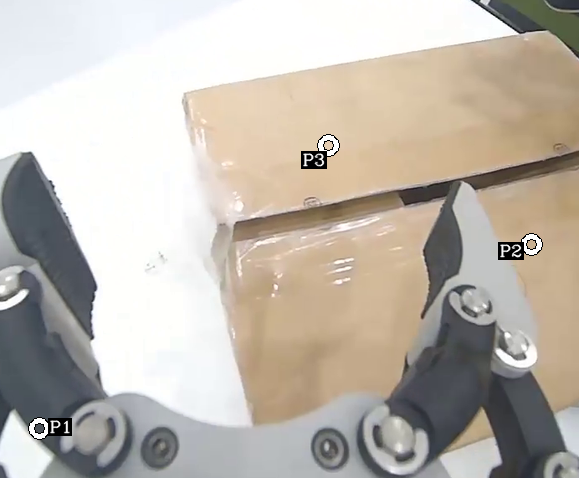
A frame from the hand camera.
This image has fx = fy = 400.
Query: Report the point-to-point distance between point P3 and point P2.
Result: 13.4 centimetres.
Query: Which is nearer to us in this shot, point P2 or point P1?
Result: Point P1.
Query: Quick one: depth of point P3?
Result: 26.1 centimetres.
